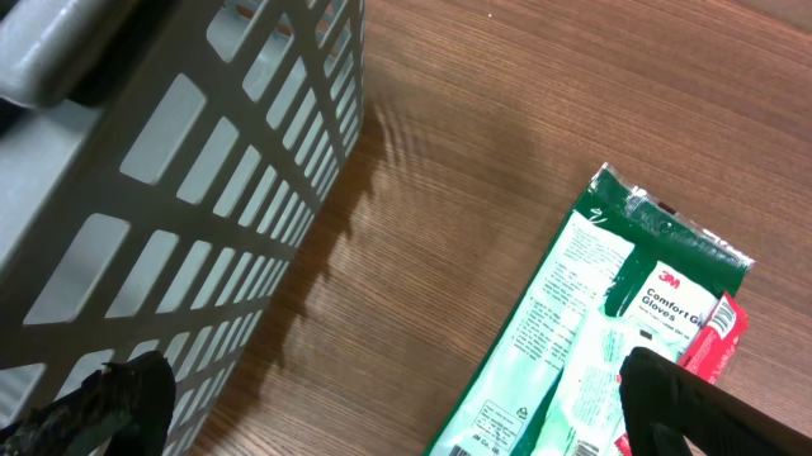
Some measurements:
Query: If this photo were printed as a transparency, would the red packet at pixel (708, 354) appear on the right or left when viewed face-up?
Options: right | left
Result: right
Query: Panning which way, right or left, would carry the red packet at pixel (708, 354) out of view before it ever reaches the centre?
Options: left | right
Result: left
